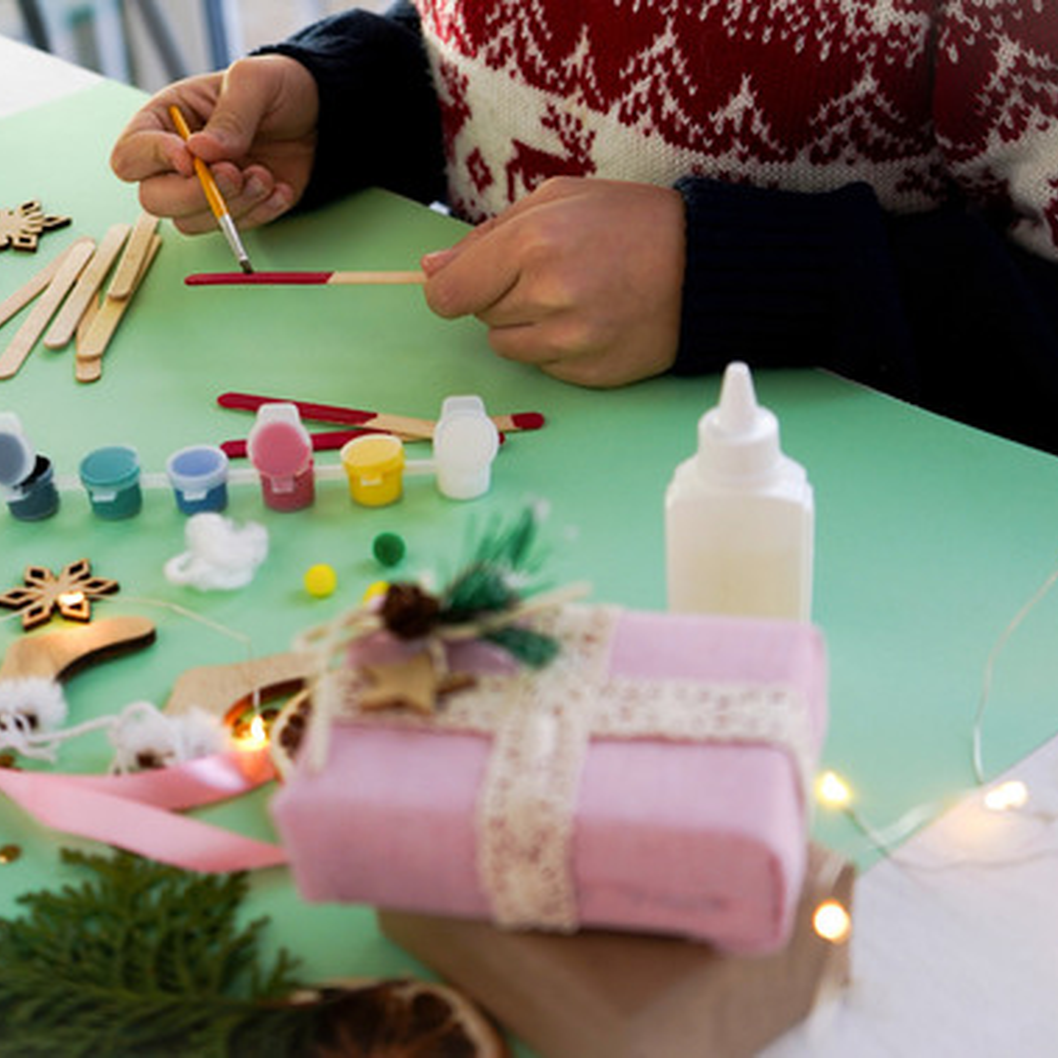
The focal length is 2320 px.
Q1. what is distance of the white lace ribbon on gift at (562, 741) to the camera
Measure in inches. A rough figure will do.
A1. 23 inches.

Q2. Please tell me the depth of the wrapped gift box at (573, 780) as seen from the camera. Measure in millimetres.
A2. 579 millimetres.

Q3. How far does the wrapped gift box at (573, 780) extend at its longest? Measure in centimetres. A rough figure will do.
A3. 14 centimetres.

